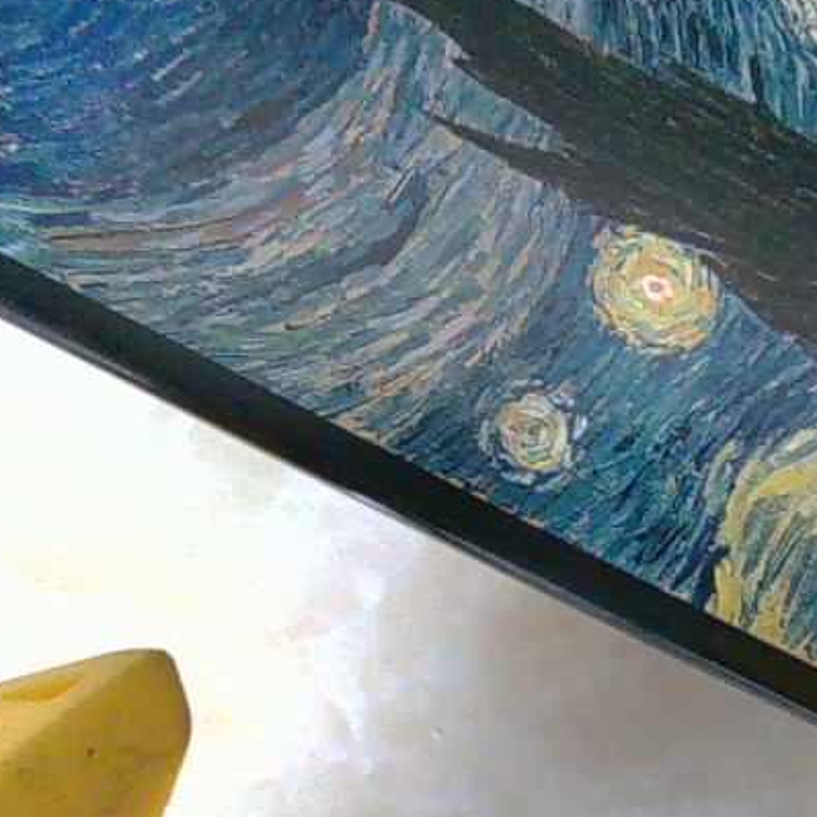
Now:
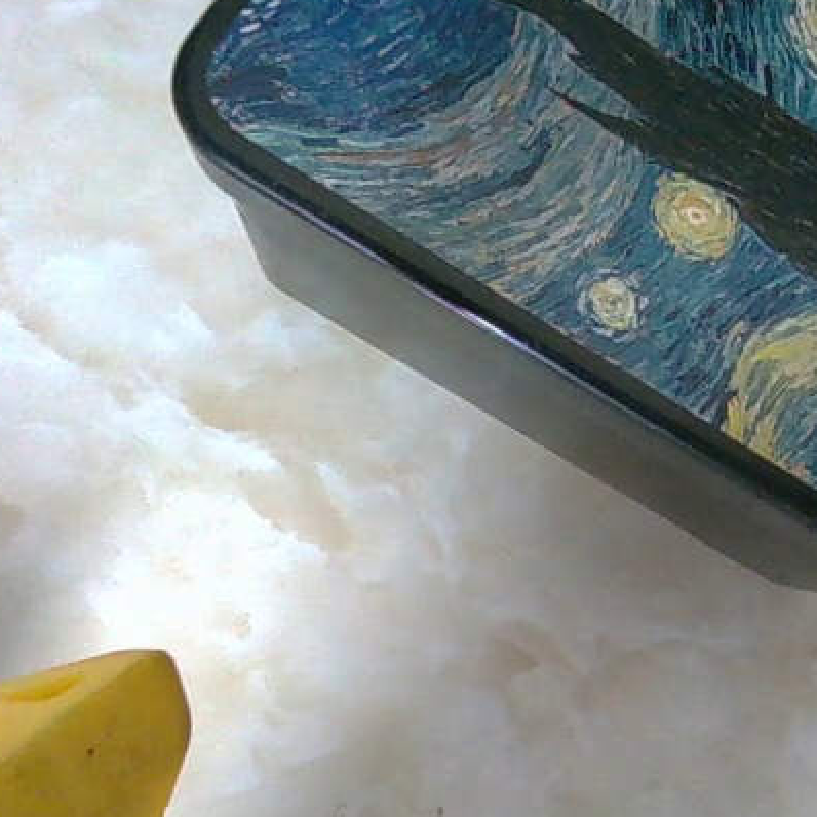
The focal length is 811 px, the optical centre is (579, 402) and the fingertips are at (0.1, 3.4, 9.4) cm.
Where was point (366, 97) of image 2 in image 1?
[135, 145]
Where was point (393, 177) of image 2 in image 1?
[180, 266]
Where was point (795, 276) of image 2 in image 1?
[809, 365]
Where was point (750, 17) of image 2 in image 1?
out of view
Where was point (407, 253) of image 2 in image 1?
[207, 382]
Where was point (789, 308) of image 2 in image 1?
[801, 416]
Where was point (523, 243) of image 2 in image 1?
[390, 352]
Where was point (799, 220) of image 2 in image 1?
[811, 282]
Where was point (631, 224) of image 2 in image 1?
[557, 309]
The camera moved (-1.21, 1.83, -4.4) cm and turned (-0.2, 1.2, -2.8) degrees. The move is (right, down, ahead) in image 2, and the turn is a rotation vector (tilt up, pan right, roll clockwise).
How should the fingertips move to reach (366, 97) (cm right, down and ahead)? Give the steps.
Match in image 1: (135, 145)
Lens distortion: small
Without the rotation = (135, 145) rotated by (0.2, -1.2, 2.8) degrees = (126, 117)
Shift in x = 126 − 366 = -240 px
Pixels from centre = 126 − 579 = -453 px
Depth = (focal length × move right − pixels from centre × move ahead) ÷ shift = (811 × (-1.21) − (-453) × (-4.4)) ÷ (-240) = (-981.31 − 1993.2) ÷ (-240) = -2974.51 ÷ (-240) = 12.4 cm
Right of the camera = (x − centre x) × depth ÷ focal length = (366 − 579) × 12.4 ÷ 811 = -3.3 cm
Down from the camera = (y − centre y) × depth ÷ focal length = (97 − 402) × 12.4 ÷ 811 = -4.7 cm
Offset = (right, down, depth) − fingertips = (-3.3, -4.7, 12.4) − (0.1, 3.4, 9.4) = (-3.4, -8.1, 3.0) cm
Between the fingers? no
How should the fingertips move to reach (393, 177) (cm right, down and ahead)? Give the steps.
Match in image 1: (180, 266)
Lens distortion: small
Without the rotation = (180, 266) rotated by (0.2, -1.2, 2.8) degrees = (166, 242)
Shift in x = 166 − 393 = -227 px
Pixels from centre = 166 − 579 = -413 px
Depth = (focal length × move right − pixels from centre × move ahead) ÷ shift = (811 × (-1.21) − (-413) × (-4.4)) ÷ (-227) = (-981.31 − 1817.2) ÷ (-227) = -2798.51 ÷ (-227) = 12.3 cm
Right of the camera = (x − centre x) × depth ÷ focal length = (393 − 579) × 12.3 ÷ 811 = -2.8 cm
Down from the camera = (y − centre y) × depth ÷ focal length = (177 − 402) × 12.3 ÷ 811 = -3.4 cm
Offset = (right, down, depth) − fingertips = (-2.8, -3.4, 12.3) − (0.1, 3.4, 9.4) = (-2.9, -6.8, 2.9) cm
Between the fingers? no
